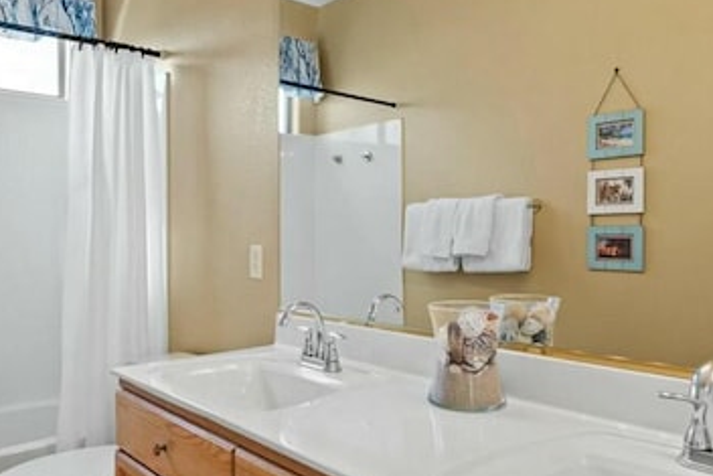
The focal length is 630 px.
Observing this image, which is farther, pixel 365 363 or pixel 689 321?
pixel 365 363

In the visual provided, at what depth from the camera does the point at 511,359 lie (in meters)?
1.37

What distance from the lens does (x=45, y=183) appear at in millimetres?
3173

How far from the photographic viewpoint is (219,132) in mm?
2438

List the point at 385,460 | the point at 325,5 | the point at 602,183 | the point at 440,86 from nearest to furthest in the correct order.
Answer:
the point at 385,460 < the point at 602,183 < the point at 440,86 < the point at 325,5

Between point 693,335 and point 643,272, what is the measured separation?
140 mm

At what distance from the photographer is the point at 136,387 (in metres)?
1.69

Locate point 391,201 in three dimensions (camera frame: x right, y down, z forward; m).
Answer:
(0.09, -0.10, 1.71)

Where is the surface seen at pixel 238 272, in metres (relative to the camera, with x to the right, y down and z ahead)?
(-0.44, 0.13, 2.35)

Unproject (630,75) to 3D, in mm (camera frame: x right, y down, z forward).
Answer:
(515, -304, 1202)

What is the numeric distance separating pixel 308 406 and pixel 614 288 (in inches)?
26.0

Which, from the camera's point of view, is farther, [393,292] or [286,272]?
[286,272]

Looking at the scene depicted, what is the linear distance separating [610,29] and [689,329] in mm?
582

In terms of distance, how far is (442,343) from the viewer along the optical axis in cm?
129

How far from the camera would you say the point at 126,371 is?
174cm

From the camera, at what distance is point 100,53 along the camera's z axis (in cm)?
260

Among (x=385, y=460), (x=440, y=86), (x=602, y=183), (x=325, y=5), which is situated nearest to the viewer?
(x=385, y=460)

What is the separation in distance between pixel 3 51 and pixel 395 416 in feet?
9.90

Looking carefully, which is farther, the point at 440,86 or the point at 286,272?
the point at 286,272

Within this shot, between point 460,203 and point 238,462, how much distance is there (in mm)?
763

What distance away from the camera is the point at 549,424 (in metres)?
1.18

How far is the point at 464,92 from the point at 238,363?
984mm

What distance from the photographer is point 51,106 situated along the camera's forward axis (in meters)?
3.18
